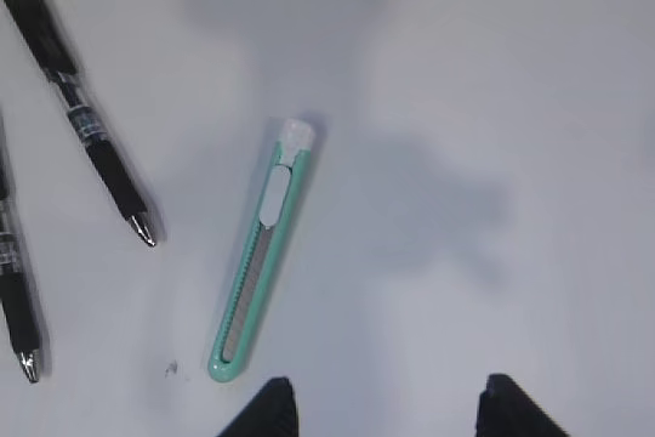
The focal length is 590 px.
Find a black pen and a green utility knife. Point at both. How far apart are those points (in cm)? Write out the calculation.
Black pen: pixel (85, 126), depth ~ 28.0 cm
Green utility knife: pixel (251, 285), depth ~ 27.9 cm
Offset in the image plane ~ 10.7 cm
Depth offset = 28.0 - 27.9 = 0.1 cm
Total distance = sqrt(offset in the image plane**2 + depth offset**2) = sqrt(10.7**2 + 0.1**2) = 10.7 cm
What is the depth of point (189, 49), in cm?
28.6
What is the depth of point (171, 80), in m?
0.287
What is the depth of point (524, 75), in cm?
27.5
